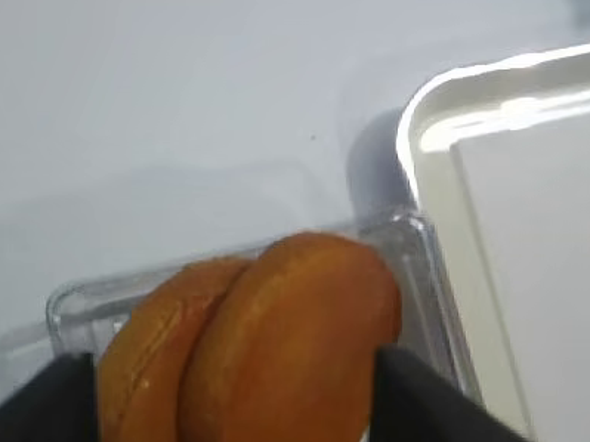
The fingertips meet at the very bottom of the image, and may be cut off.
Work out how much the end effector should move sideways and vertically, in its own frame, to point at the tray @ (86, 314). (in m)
In the tool frame, pointing the fingers straight at the tray @ (86, 314) calls for a shift of 0.06 metres to the left and 0.05 metres down.
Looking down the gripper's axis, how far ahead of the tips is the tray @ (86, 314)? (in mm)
The forward distance from the fingertips along the approach axis to the tray @ (86, 314) is 157 millimetres.
